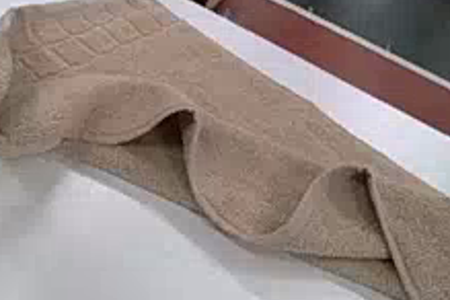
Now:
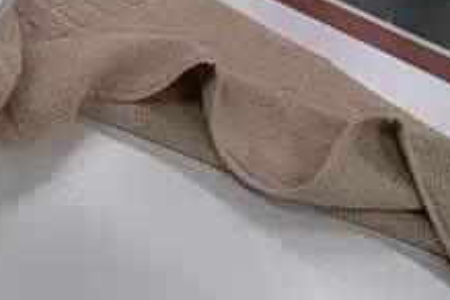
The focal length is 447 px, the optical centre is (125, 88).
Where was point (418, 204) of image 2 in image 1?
[385, 253]
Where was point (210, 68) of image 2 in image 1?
[189, 115]
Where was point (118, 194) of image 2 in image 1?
[98, 233]
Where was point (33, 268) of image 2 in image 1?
out of view
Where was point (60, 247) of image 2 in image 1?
[39, 285]
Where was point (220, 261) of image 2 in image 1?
out of view
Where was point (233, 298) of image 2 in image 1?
out of view
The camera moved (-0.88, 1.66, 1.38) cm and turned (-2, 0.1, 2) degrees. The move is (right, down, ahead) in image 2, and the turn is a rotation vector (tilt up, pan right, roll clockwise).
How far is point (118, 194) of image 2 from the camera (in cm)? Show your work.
Same point in image 1: (98, 233)
Lens distortion: small
Corrected for the turn = (98, 233) rotated by (2, -0.1, -2) degrees = (102, 217)
Disparity in y = 217 - 194 = 23 px
Pixels from centre = 217 - 88 = 129 px
Depth = (focal length * move down - pixels from centre * move ahead) / disparity = (447 * 1.66 - 129 * 1.38) / 23 = (742.02 - 178.02) / 23 = 564 / 23 = 24.5 cm
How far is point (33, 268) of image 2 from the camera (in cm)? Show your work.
Same point in image 1: out of view, so can't triangulate
Depth: about 20.2 cm
